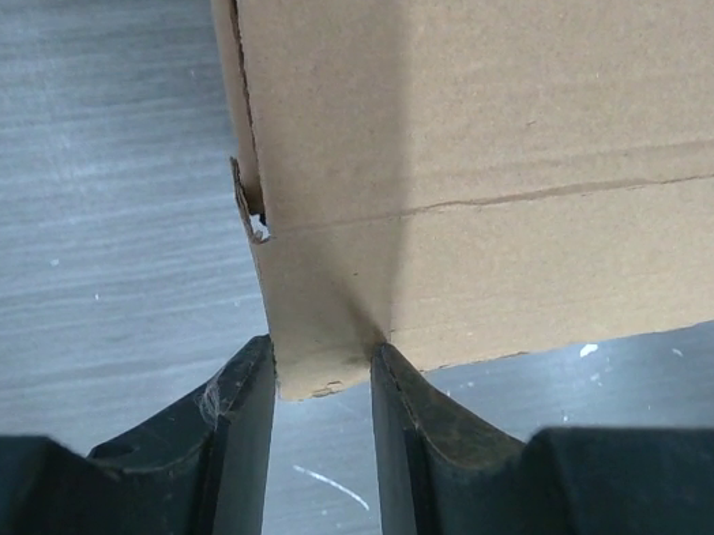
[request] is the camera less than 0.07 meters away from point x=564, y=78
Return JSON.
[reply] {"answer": false}
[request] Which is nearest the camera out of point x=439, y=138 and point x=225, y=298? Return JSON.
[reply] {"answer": "point x=439, y=138"}
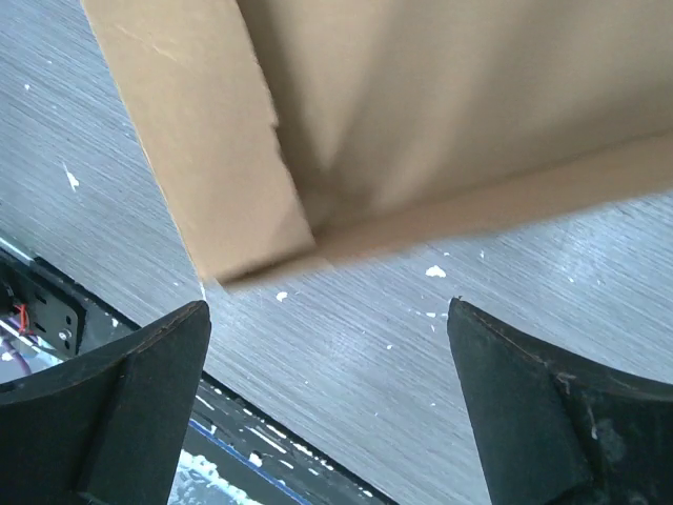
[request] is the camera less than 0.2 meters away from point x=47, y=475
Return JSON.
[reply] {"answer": true}
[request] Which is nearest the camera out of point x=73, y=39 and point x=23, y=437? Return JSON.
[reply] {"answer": "point x=23, y=437"}
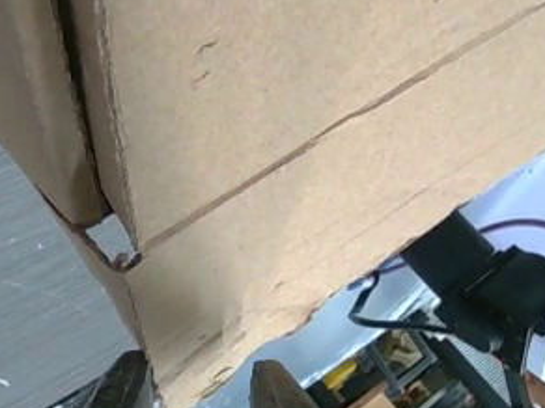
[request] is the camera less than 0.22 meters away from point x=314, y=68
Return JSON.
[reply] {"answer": true}
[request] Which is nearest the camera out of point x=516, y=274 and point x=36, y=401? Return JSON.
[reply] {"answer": "point x=36, y=401"}
